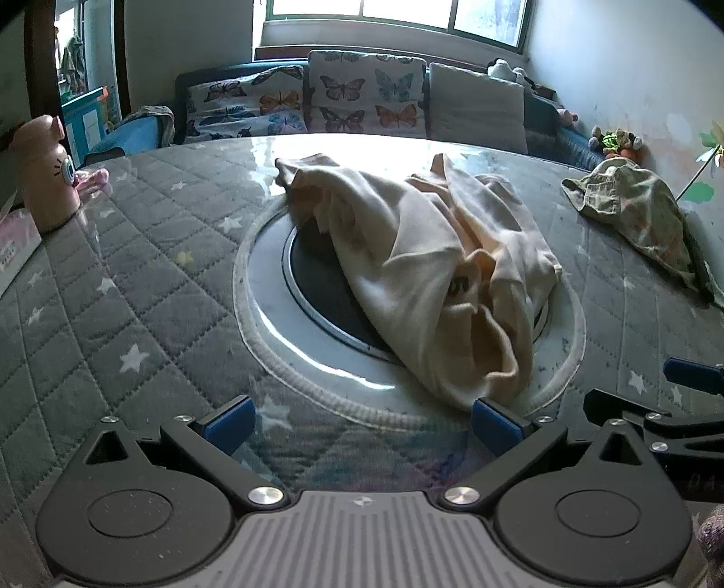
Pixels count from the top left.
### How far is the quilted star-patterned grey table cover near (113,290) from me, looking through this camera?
The estimated depth of the quilted star-patterned grey table cover near (113,290) from the camera is 227 millimeters.

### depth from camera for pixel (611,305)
The distance from the camera to pixel (611,305) is 275 millimeters.

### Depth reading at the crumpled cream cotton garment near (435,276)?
The depth of the crumpled cream cotton garment near (435,276) is 214 millimeters.

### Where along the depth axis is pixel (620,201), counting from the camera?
The distance between the lens and pixel (620,201) is 394 millimeters.

